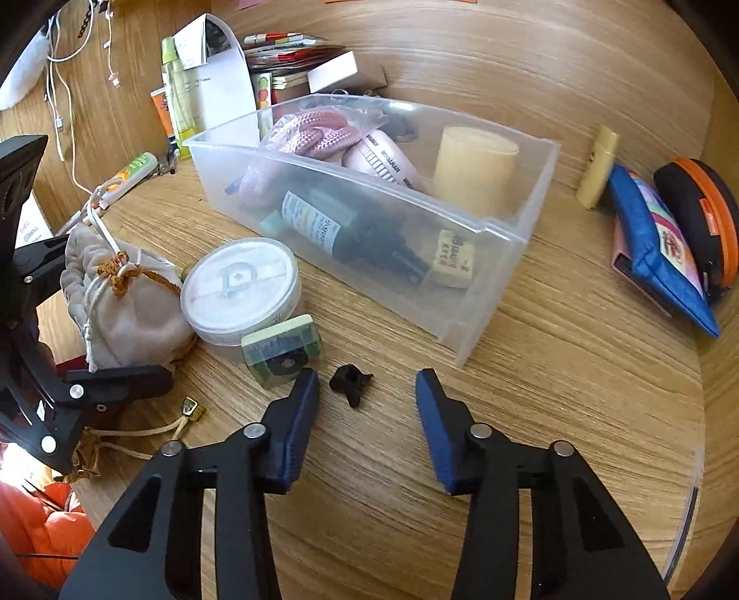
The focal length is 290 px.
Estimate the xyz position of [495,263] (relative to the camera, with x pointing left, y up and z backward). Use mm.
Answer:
(-42, 14, -84)

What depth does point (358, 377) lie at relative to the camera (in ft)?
0.40

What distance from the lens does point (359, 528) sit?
87 mm

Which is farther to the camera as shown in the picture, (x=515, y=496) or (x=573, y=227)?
(x=573, y=227)

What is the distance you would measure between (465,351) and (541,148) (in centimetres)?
16.5

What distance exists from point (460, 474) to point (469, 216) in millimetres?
76

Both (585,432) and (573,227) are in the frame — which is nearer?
(585,432)

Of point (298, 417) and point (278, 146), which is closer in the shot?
point (298, 417)

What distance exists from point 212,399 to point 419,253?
11.8cm

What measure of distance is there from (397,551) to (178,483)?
84 mm

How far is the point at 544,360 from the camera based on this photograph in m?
0.13

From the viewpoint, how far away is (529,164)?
0.17m

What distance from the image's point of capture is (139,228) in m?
0.23

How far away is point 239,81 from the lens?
0.25 m

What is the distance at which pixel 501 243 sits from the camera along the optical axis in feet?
0.25

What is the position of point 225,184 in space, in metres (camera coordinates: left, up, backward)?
(0.103, 0.091, -0.180)

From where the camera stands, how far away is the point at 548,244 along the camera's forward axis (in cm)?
19.6
